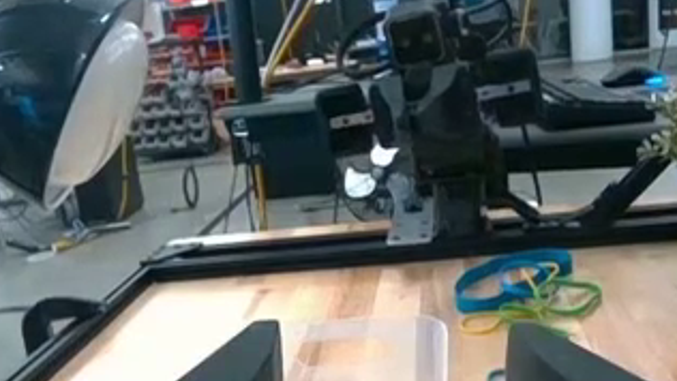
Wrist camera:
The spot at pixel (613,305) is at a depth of 44.4 centimeters.
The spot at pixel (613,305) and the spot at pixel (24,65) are 36.8 centimeters apart.
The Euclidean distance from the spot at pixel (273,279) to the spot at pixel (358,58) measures 20.0 centimeters.
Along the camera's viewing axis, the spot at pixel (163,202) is 346.7 centimeters out.
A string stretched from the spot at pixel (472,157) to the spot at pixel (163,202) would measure 304.3 centimeters.
